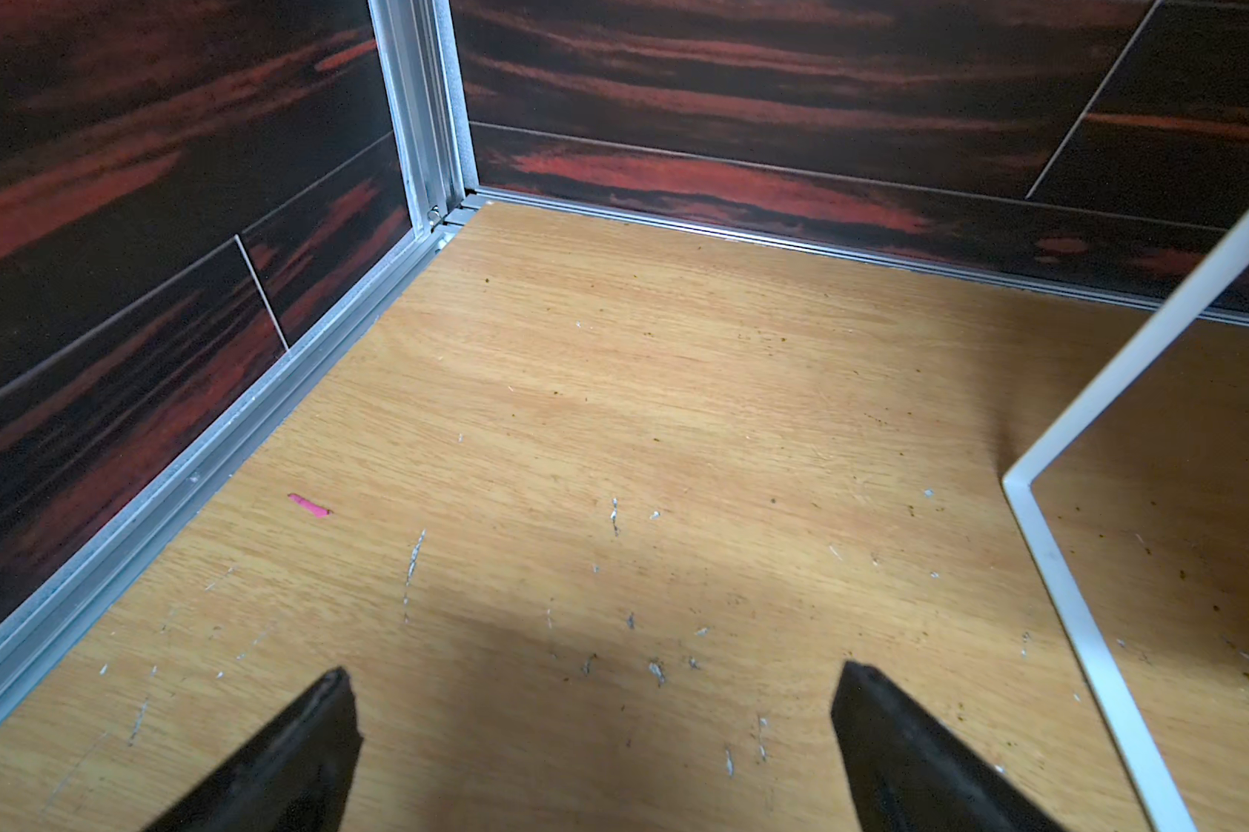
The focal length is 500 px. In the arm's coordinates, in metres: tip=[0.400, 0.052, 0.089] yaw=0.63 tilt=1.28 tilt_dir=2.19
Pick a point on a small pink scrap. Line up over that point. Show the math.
Small pink scrap: at (309, 505)
Going straight down, the gripper lands at: (577, 797)
Gap right in the picture ≈ -0.123 m
Gap up in the picture ≈ 0.101 m
Picture right, in the arm's axes = (cos(yaw), sin(yaw)) = (cos(0.63), sin(0.63)) = (0.808, 0.589)
Picture up, in the arm's axes = (-sin(yaw), cos(yaw)) = (-0.589, 0.808)
Move = gap right × picture right + gap up × picture up = -0.123 × (0.808, 0.589) + 0.101 × (-0.589, 0.808) = (-0.159, 0.009) m
Goal = tip + move = (0.400, 0.052) + (-0.159, 0.009) = (0.241, 0.061) m
Distance to move = √((-0.159)² + 0.009²) = 0.159 m
Lined up before moving (within 0.02 m)? 0.159 ≥ 0.02, so no
